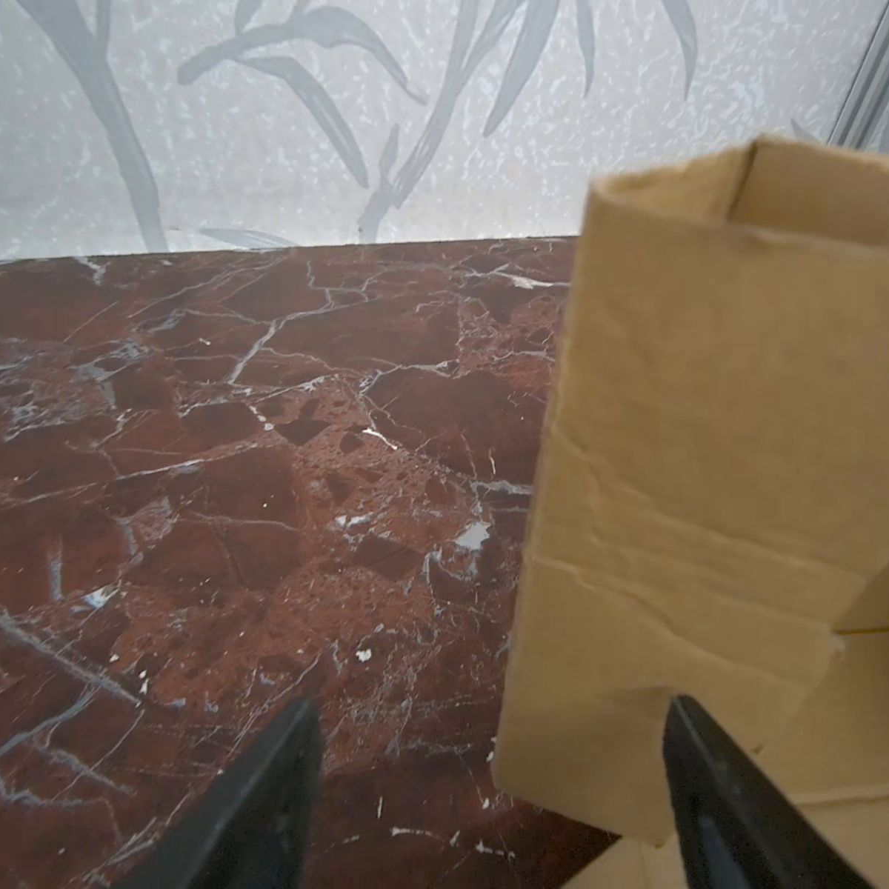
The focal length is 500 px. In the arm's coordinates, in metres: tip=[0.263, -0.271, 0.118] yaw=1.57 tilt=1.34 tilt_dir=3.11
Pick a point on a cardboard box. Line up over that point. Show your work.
Cardboard box: at (873, 350)
Going straight down, the gripper lands at: (456, 873)
Gap right in the image ≈ 0.036 m
Gap up in the image ≈ 0.011 m
Image right, in the arm's axes = (cos(yaw), sin(yaw)) = (cos(1.57), sin(1.57)) = (0.001, 1.000)
Image up, in the arm's axes = (-sin(yaw), cos(yaw)) = (-1.000, 0.001)
Move = gap right × image right + gap up × image up = 0.036 × (0.001, 1.000) + 0.011 × (-1.000, 0.001) = (-0.011, 0.036) m
Target = tip + move = (0.263, -0.271) + (-0.011, 0.036) = (0.252, -0.235) m
Distance to move = √((-0.011)² + 0.036²) = 0.038 m
Lined up to begin with (within 0.02 m)? 0.038 ≥ 0.02, so no
